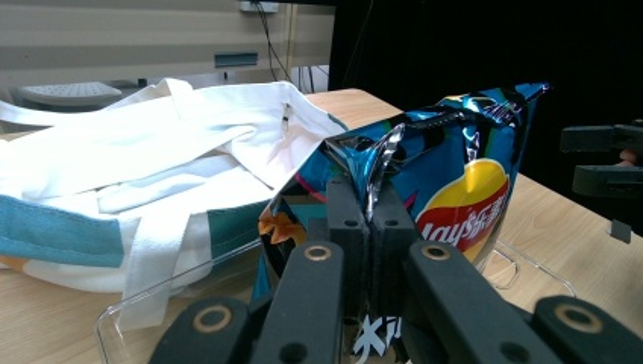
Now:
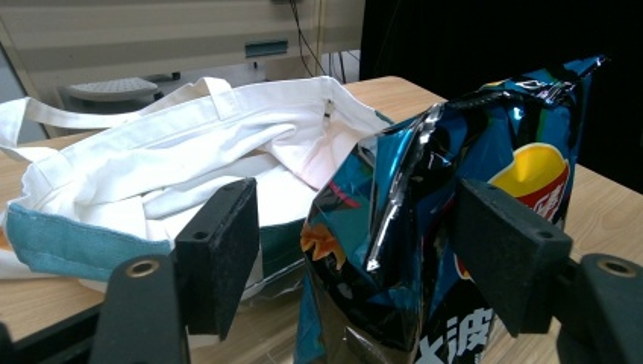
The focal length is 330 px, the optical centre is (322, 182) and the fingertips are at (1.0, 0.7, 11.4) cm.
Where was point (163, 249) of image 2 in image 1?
[111, 227]
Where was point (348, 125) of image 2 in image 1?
[305, 128]
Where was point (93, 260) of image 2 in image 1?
[39, 238]
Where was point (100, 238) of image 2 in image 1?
[48, 217]
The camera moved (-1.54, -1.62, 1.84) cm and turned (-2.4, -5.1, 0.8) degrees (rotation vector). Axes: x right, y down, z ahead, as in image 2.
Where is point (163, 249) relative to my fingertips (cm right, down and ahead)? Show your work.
Same point in image 1: (111, 227)
Lens distortion: small
Without the rotation = (111, 227) rotated by (2.4, 5.1, -0.8) degrees = (152, 214)
Shift in y = 214 - 249 = -35 px
Pixels from centre = 214 - 182 = 32 px
Depth = (focal length · move down - pixels from centre · move ahead) / shift = (330 · (-1.62) - 32 · 1.84) / (-35) = (-534.6 - 58.88) / (-35) = -593.48 / (-35) = 17.0 cm
Right of the camera = (x - centre x) · depth / focal length = (163 - 322) · 17.0 / 330 = -8.2 cm
Down from the camera = (y - centre y) · depth / focal length = (249 - 182) · 17.0 / 330 = 3.5 cm
Offset = (right, down, depth) - fingertips = (-8.2, 3.5, 17.0) - (1.0, 0.7, 11.4) = (-9.2, 2.8, 5.6) cm
Would the fingertips close on that exact spot? no
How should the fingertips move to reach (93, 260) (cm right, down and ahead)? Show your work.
Same point in image 1: (39, 238)
Lens distortion: small
Without the rotation = (39, 238) rotated by (2.4, 5.1, -0.8) degrees = (89, 224)
Shift in y = 224 - 260 = -36 px
Pixels from centre = 224 - 182 = 42 px
Depth = (focal length · move down - pixels from centre · move ahead) / shift = (330 · (-1.62) - 42 · 1.84) / (-36) = (-534.6 - 77.28) / (-36) = -611.88 / (-36) = 17.0 cm
Right of the camera = (x - centre x) · depth / focal length = (93 - 322) · 17.0 / 330 = -11.8 cm
Down from the camera = (y - centre y) · depth / focal length = (260 - 182) · 17.0 / 330 = 4.0 cm
Offset = (right, down, depth) - fingertips = (-11.8, 4.0, 17.0) - (1.0, 0.7, 11.4) = (-12.8, 3.3, 5.6) cm
Would the fingertips close on that exact spot? no
